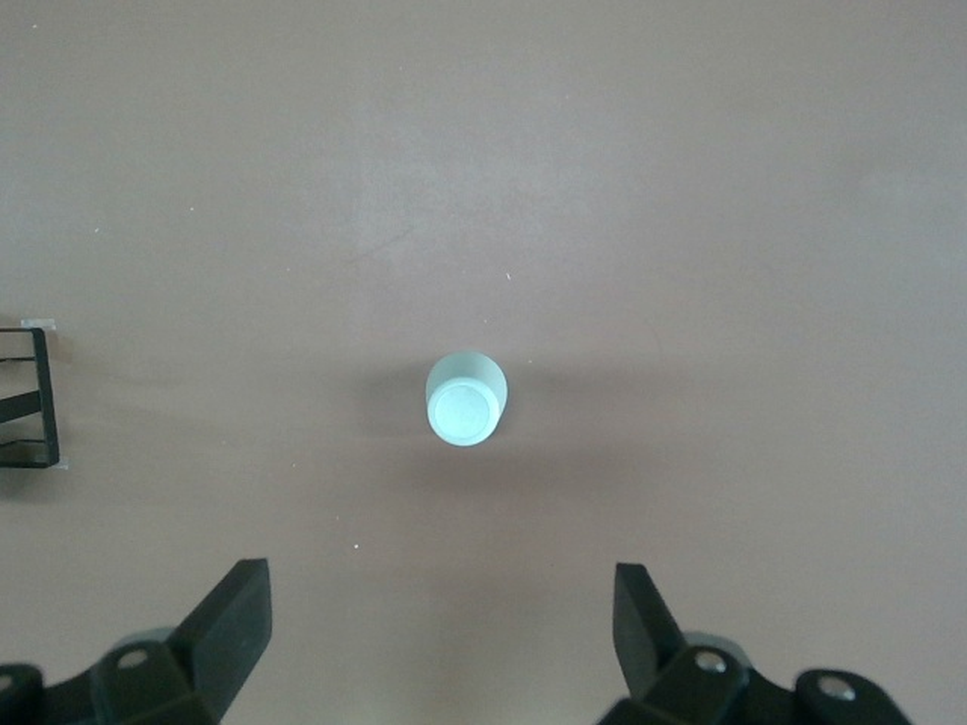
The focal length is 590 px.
Moving straight along its axis, the tool tip reaches the level of the light blue cup after 29.5 centimetres.
In the eye-in-hand camera, the up/down gap between the gripper's aim and the light blue cup is 1.1 centimetres up.
